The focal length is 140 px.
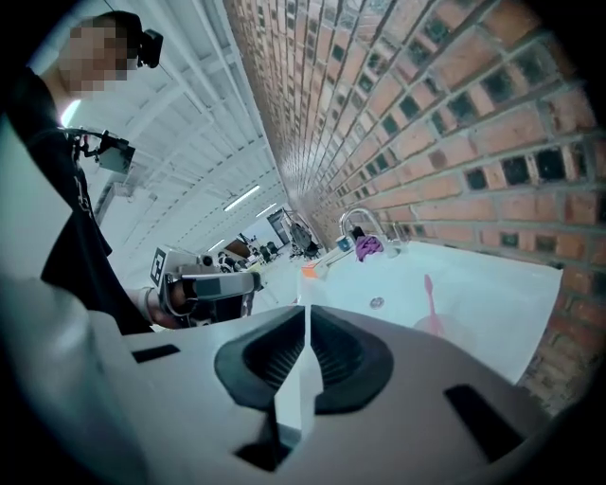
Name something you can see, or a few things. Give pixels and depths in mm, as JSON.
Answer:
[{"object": "slim pink toothbrush", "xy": [428, 283], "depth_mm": 202}]

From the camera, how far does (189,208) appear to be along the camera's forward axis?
311.3 centimetres

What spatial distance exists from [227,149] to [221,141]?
277mm

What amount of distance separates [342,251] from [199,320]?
85.8 centimetres

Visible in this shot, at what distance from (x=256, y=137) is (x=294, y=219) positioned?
1.81 metres

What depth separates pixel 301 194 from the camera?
2.23m

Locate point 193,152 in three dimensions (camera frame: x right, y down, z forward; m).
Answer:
(-1.783, -1.377, 1.721)

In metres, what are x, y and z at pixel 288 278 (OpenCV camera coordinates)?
(-0.447, 1.027, 3.601)

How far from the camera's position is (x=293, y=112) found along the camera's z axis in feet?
2.17

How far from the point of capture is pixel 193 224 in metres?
4.02

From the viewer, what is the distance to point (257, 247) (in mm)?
5333

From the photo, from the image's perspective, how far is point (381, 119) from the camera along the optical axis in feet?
0.91

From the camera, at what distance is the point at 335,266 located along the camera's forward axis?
2.649 ft

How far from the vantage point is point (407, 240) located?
47.0 cm

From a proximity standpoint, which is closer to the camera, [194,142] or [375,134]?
[375,134]

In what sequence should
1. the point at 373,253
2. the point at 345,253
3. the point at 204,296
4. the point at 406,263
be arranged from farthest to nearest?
the point at 345,253, the point at 373,253, the point at 406,263, the point at 204,296

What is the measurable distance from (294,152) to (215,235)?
5.01m

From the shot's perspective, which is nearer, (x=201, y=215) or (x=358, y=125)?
(x=358, y=125)
